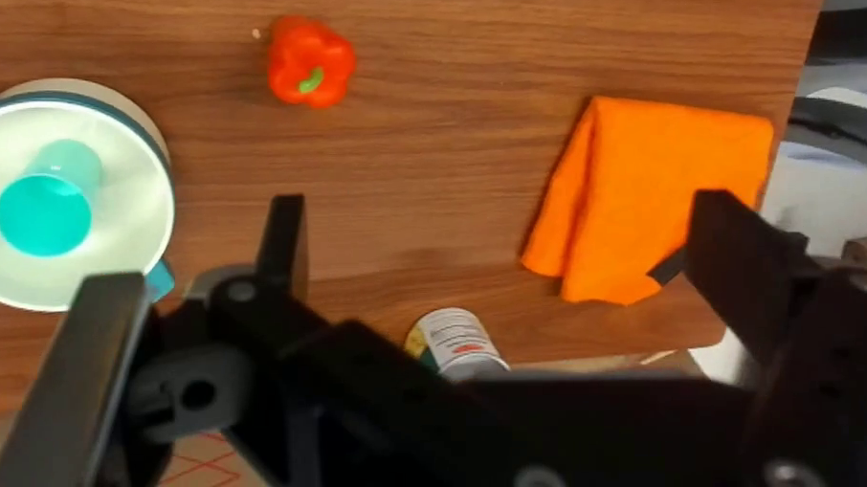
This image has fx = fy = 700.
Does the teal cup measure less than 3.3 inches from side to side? Yes.
